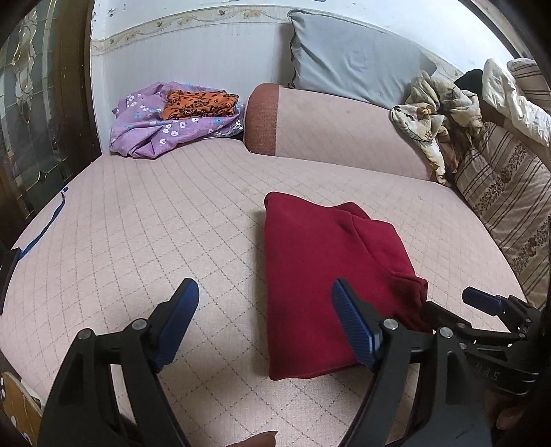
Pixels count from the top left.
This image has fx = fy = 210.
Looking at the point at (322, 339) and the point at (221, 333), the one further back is the point at (221, 333).
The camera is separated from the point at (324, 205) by 405 millimeters.
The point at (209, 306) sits 221 millimeters from the camera.
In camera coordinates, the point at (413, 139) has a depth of 554 millimeters.
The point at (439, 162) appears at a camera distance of 564 millimeters.
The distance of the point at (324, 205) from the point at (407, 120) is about 506 millimeters.
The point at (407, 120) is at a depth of 539 millimeters.
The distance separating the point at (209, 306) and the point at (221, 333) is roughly 36 millimeters.
